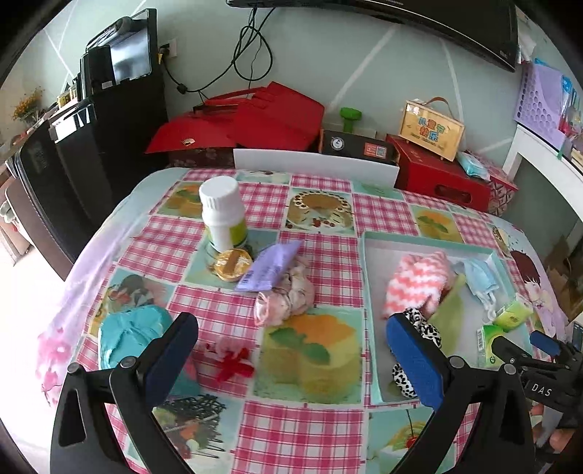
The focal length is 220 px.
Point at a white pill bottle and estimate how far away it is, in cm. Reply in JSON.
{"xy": [223, 209], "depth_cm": 25.9}
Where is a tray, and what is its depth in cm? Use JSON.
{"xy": [381, 251], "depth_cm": 32.2}
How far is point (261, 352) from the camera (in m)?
0.224
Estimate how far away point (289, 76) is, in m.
0.579
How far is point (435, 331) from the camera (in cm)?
19.2
